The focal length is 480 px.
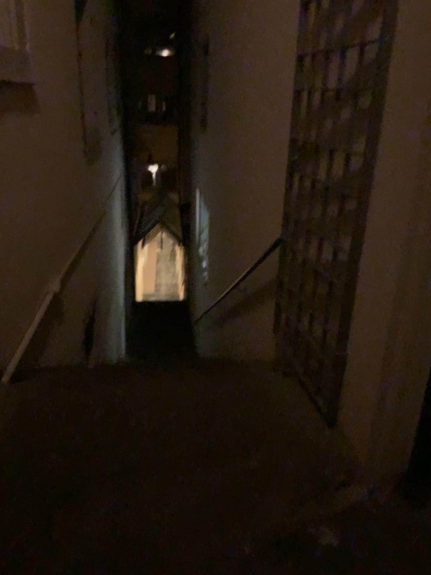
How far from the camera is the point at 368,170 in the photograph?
5.58ft

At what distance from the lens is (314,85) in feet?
7.21

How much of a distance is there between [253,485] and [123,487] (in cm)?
49

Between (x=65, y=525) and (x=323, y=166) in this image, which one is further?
(x=323, y=166)

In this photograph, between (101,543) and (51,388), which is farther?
(51,388)

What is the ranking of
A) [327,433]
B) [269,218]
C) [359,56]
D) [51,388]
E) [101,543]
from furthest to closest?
[269,218] > [51,388] > [327,433] > [359,56] > [101,543]

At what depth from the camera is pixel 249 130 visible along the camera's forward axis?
155 inches

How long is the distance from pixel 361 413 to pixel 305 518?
1.40ft

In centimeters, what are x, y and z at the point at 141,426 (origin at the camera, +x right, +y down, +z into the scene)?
(-32, 64, 211)

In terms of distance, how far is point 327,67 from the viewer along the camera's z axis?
205 cm

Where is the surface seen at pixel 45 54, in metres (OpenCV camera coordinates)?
(-1.28, -1.71, 3.59)

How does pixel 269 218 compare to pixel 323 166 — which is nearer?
pixel 323 166

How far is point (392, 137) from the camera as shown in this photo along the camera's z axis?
1.52 m

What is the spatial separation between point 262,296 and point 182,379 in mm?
1626

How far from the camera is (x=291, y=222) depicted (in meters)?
2.52

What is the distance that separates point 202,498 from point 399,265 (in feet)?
3.54

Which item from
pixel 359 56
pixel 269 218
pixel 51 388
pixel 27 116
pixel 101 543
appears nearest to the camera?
pixel 101 543

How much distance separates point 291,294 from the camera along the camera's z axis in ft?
8.30

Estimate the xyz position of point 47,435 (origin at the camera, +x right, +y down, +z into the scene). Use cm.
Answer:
(-71, 66, 203)

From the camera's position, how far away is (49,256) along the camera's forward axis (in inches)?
152

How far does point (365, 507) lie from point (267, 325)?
230 centimetres

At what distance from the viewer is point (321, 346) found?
2199mm

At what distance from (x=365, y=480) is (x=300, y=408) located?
0.51 metres
